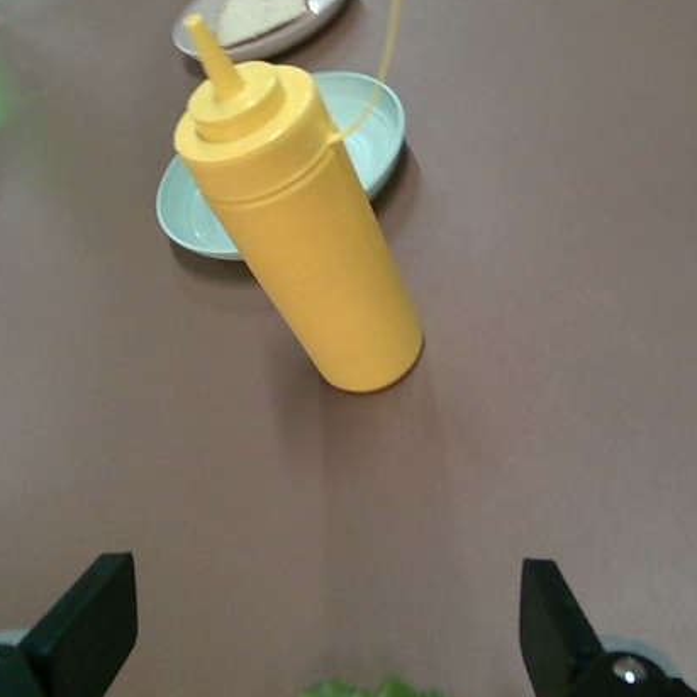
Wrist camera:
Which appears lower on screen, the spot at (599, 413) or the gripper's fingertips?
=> The gripper's fingertips
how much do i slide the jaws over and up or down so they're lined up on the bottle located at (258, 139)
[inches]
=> 1.2 in to the left / 4.8 in up
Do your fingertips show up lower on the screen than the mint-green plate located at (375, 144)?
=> Yes
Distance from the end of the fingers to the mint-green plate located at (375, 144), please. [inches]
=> 14.6 in
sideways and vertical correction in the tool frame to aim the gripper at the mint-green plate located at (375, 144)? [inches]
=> 0.5 in to the right / 6.3 in up
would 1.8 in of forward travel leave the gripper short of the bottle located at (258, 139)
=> Yes
